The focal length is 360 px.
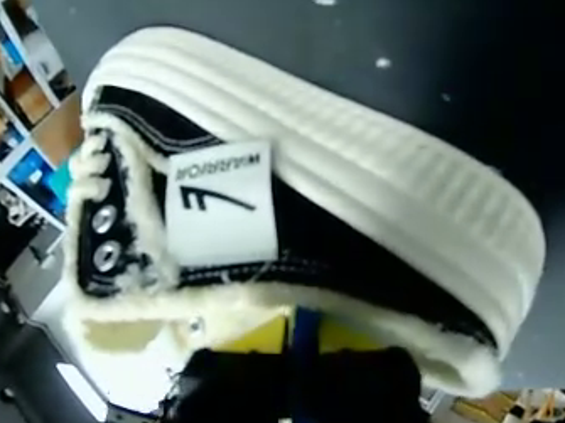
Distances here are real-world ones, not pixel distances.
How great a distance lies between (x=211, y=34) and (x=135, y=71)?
0.04 meters

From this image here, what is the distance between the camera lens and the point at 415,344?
0.08 m

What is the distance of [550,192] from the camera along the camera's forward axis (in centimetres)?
7.6

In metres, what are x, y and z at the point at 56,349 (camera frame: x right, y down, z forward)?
(-2.458, 1.566, 3.082)

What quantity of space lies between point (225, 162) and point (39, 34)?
270.8cm

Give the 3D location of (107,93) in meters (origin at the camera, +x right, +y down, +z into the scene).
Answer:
(-0.088, -0.057, 0.154)

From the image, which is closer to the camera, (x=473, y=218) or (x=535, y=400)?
(x=473, y=218)

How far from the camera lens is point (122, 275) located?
0.10m

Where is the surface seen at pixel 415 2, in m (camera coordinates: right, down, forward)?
(0.030, -0.046, 0.065)

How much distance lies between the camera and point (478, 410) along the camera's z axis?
2206mm

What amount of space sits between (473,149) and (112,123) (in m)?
0.14

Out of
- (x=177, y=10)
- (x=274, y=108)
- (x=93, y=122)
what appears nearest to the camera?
(x=274, y=108)

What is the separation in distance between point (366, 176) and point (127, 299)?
7.6 centimetres

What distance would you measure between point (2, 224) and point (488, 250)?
167.81 inches

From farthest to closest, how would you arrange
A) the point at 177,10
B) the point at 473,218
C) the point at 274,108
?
the point at 177,10, the point at 274,108, the point at 473,218

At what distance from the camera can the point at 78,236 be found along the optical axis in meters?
0.12

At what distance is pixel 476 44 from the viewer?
0.06 meters

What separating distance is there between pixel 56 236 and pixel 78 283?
4.27m

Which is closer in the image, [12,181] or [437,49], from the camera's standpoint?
[437,49]

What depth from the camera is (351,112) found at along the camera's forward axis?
103mm

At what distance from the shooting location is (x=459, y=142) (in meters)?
0.09

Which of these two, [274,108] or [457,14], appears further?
[274,108]

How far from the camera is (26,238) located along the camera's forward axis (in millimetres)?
3382
